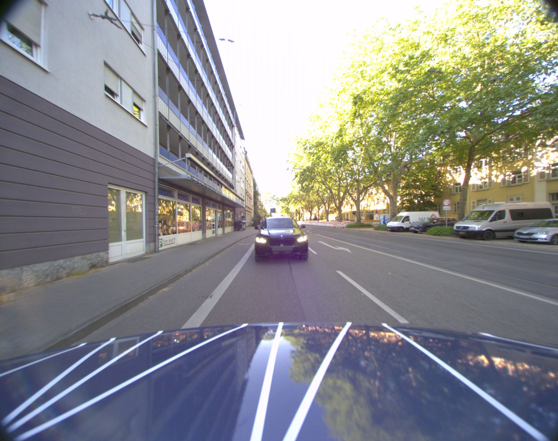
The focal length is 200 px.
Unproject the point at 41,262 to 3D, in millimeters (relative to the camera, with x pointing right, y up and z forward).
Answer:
(-4959, -882, 4256)

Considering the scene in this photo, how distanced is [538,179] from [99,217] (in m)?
35.7

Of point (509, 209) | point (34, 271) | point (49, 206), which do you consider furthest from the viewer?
point (509, 209)

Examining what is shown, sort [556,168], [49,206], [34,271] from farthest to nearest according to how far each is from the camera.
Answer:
[556,168] → [49,206] → [34,271]

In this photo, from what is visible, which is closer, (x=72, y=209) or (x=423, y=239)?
(x=72, y=209)

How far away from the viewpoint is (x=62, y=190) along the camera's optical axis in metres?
4.73

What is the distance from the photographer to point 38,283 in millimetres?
4215

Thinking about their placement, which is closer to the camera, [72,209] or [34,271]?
[34,271]

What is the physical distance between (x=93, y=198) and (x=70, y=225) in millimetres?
992

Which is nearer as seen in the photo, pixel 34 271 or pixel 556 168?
pixel 34 271

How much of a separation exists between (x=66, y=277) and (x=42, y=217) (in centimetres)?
147

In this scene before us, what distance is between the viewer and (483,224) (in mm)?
13485

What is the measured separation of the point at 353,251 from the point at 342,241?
4512 mm

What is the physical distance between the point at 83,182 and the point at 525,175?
3642cm

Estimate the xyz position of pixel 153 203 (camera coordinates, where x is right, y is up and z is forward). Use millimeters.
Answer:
(-5143, 690, 8324)

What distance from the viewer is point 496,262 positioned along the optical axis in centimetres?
698

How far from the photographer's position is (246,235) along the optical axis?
2030 cm

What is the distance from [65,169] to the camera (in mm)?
4790

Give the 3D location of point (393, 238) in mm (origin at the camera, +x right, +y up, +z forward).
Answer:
(9234, -1434, 16023)

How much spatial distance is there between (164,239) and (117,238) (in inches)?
113

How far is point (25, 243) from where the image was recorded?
157 inches

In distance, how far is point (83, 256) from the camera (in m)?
5.24

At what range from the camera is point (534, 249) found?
1053 centimetres
